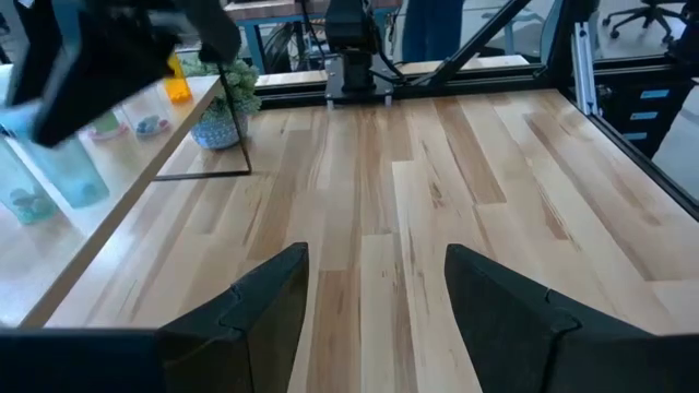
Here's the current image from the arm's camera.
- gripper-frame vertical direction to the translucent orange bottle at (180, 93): Up.
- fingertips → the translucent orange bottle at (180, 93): 353 mm.
